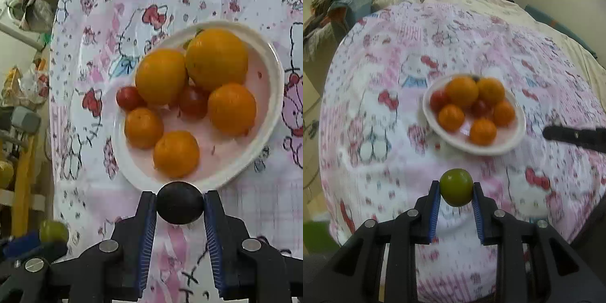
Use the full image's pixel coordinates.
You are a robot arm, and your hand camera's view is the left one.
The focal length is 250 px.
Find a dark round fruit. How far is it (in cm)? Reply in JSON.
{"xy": [180, 203], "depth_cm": 11.8}
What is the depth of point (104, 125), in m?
0.330
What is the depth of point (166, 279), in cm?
20.9
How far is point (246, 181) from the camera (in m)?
0.201
